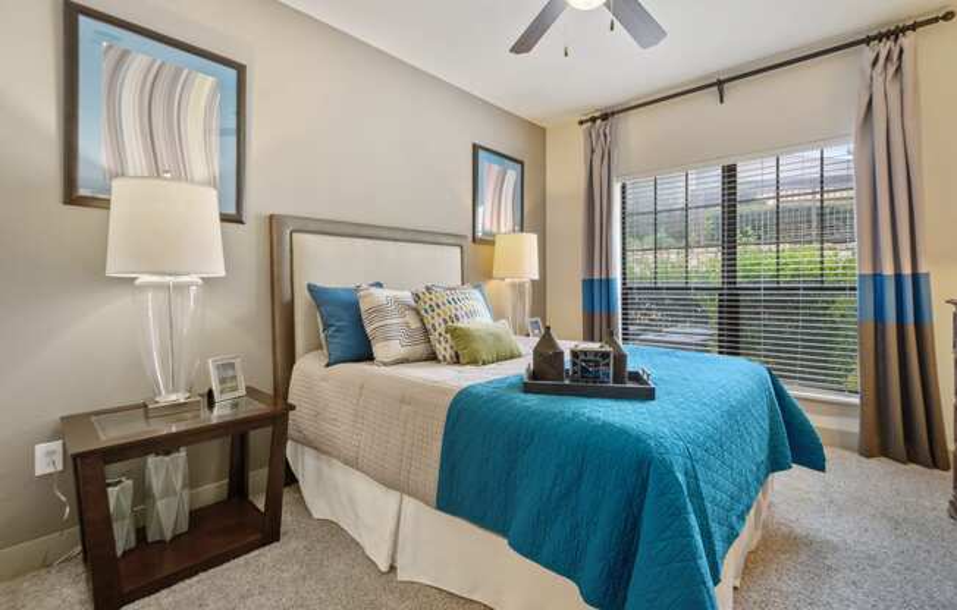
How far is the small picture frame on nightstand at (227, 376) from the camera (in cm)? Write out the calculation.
Edge pixels: (223, 356), (230, 400)
True size ≈ 18.7 cm
Apparent size = √((230 − 223)² + (400 − 356)²) = 45 px
Focal length ≈ 450 px
Distance = focal length × true size / apparent size = 450 × 18.7 / 45 = 187.0 cm
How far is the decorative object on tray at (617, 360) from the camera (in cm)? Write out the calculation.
Edge pixels: (612, 329), (620, 384)
True size ≈ 19.9 cm
Apparent size = √((620 − 612)² + (384 − 329)²) = 56 px
Distance = focal length × true size / apparent size = 450 × 19.9 / 56 = 159.9 cm
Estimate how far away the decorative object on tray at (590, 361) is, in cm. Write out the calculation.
Edge pixels: (568, 363), (612, 363)
True size ≈ 15.7 cm
Apparent size = 612 − 568 = 44 px
Distance = focal length × true size / apparent size = 450 × 15.7 / 44 = 160.6 cm
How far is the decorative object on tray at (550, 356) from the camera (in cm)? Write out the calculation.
Edge pixels: (547, 325), (547, 381)
True size ≈ 20.3 cm
Apparent size = 381 − 325 = 56 px
Distance = focal length × true size / apparent size = 450 × 20.3 / 56 = 163.1 cm
